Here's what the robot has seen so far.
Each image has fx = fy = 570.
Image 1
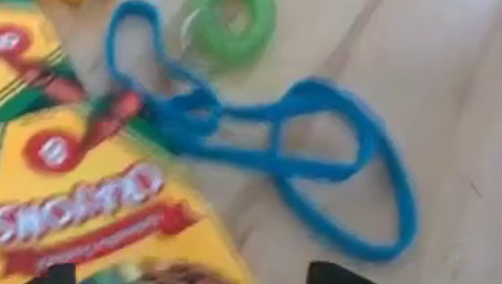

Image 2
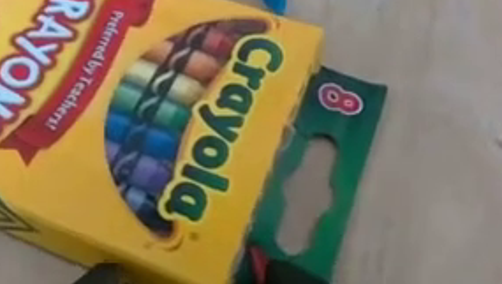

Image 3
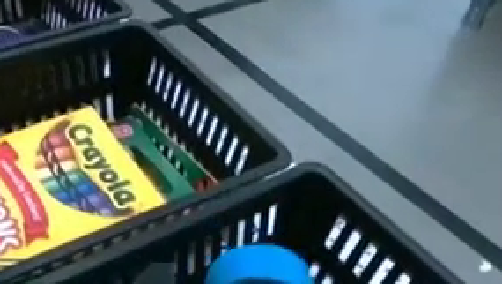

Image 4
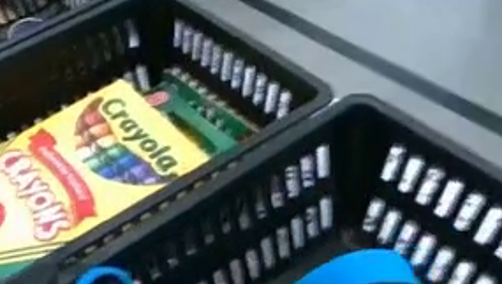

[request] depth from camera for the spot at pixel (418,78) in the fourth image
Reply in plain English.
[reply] Maybe 186 cm.
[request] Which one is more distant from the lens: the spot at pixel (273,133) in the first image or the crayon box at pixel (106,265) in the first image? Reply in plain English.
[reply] I'd go with the spot at pixel (273,133) in the first image.
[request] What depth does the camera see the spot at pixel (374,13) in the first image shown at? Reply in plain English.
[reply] 26 cm, roughly.
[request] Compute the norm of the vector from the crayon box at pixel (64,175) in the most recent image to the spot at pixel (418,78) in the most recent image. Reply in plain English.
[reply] Straight line: 176 cm.
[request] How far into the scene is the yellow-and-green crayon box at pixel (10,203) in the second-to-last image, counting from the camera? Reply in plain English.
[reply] It's roughly 19 cm from the lens.
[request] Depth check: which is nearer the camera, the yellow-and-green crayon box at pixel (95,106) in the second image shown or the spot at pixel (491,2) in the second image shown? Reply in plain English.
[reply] Should be the yellow-and-green crayon box at pixel (95,106) in the second image shown.
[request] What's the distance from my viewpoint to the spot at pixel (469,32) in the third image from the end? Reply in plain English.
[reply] Approximately 15 cm.
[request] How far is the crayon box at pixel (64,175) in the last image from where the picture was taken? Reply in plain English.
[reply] 20 cm.
